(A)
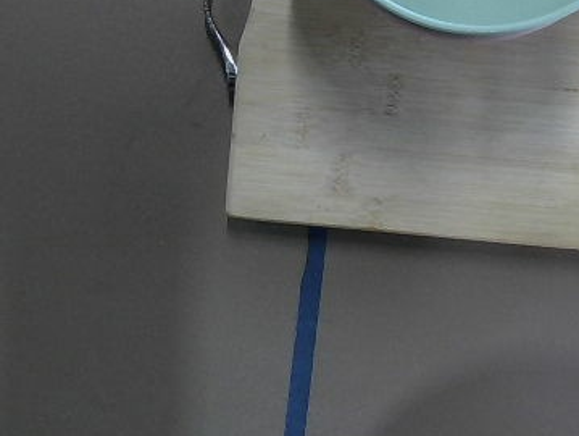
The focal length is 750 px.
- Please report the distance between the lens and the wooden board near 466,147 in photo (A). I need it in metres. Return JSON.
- {"answer_m": 0.337}
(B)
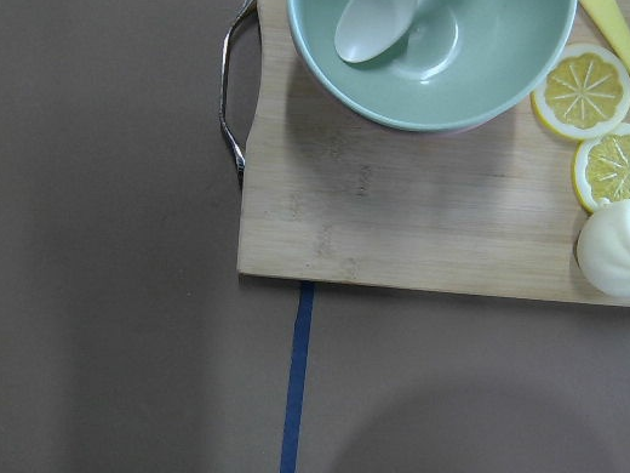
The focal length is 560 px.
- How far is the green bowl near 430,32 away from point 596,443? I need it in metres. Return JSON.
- {"answer_m": 0.272}
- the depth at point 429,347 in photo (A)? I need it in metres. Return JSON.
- {"answer_m": 0.354}
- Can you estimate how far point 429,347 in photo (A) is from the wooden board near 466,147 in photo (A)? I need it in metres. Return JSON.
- {"answer_m": 0.096}
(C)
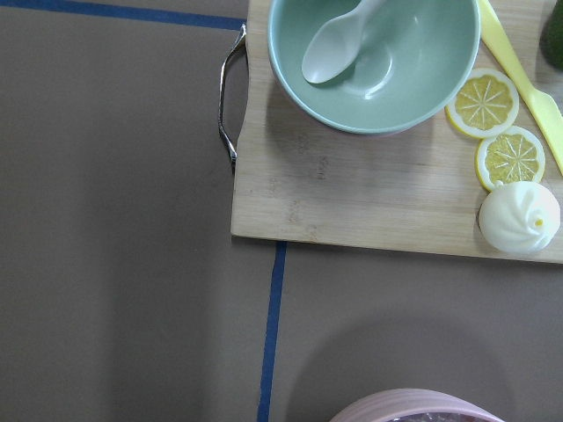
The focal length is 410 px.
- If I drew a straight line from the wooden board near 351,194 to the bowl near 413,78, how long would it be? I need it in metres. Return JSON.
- {"answer_m": 0.101}
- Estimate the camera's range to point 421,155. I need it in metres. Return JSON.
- {"answer_m": 0.338}
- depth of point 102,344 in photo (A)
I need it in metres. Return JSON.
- {"answer_m": 0.358}
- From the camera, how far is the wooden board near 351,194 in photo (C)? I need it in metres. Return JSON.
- {"answer_m": 0.338}
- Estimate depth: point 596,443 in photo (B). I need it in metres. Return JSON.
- {"answer_m": 0.349}
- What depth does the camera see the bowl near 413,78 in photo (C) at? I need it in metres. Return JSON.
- {"answer_m": 0.299}
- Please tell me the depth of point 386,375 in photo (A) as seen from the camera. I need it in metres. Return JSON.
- {"answer_m": 0.355}
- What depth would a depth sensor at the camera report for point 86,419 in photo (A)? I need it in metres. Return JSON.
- {"answer_m": 0.361}
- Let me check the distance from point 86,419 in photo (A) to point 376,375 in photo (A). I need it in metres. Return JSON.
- {"answer_m": 0.137}
